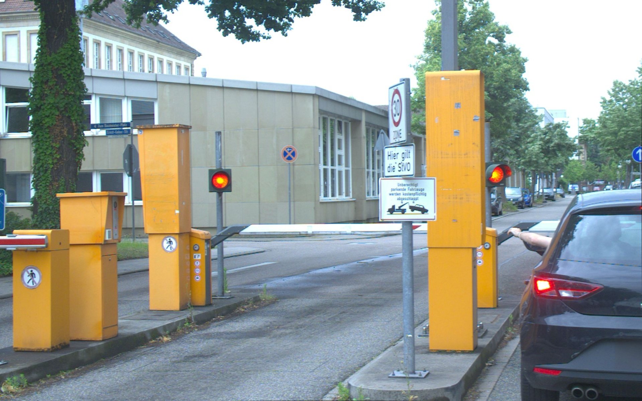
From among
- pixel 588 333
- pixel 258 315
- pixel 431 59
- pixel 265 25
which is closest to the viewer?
pixel 588 333

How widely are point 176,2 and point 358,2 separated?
14.7 ft

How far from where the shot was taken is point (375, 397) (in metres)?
7.47

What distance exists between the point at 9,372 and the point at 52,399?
68 centimetres

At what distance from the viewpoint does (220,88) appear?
3978cm

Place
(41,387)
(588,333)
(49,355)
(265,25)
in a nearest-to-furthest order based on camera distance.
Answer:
(588,333)
(41,387)
(49,355)
(265,25)

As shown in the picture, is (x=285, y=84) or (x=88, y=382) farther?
(x=285, y=84)

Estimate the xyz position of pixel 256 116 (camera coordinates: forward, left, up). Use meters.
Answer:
(39.48, 2.15, 2.73)

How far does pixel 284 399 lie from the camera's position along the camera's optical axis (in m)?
8.08

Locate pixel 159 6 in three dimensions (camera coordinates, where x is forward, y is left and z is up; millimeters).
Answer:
(26669, 3698, 4393)

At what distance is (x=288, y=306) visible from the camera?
46.8ft

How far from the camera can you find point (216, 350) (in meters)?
10.7

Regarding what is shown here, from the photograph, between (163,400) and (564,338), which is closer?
(564,338)

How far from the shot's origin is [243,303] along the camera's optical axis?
13766mm

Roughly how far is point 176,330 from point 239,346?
935mm

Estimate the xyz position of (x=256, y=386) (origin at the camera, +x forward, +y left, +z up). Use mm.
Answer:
(8580, 463, -1416)

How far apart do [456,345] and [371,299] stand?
229 inches

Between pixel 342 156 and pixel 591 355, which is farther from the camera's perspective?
pixel 342 156

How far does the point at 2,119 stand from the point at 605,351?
40983 millimetres

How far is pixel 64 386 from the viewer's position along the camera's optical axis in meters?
8.89

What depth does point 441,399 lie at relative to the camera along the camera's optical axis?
7416 millimetres

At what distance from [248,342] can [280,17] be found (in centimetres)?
1630

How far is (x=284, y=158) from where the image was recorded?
39.3 metres
